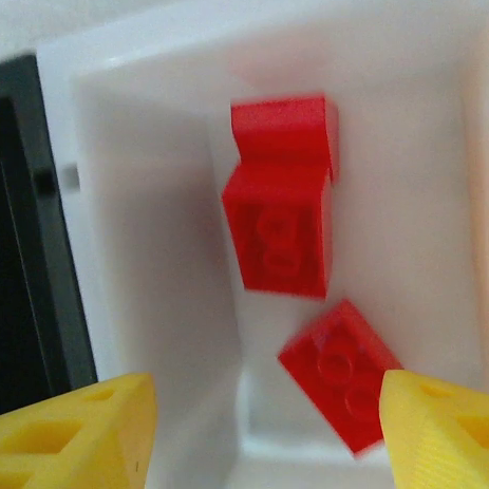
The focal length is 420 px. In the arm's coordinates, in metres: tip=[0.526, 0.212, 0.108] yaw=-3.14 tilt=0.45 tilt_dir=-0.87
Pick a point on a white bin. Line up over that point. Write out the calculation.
White bin: pixel (138, 225)
Going straight down, the gripper lands at: (319, 308)
Error right in the picture ≈ -0.049 m
Error up in the picture ≈ 0.035 m
Picture right, in the arm's axes = (cos(yaw), sin(yaw)) = (cos(-3.14), sin(-3.14)) = (-1.000, -0.002)
Picture up, in the arm's axes = (-sin(yaw), cos(yaw)) = (0.002, -1.000)
Move = error right × picture right + error up × picture up = -0.049 × (-1.000, -0.002) + 0.035 × (0.002, -1.000) = (0.049, -0.035) m
New position = tip + move = (0.526, 0.212) + (0.049, -0.035) = (0.575, 0.177) m
Length of the move = √(0.049² + (-0.035)²) = 0.060 m
Lined up before moving (within 0.02 m)? 0.060 ≥ 0.02, so no
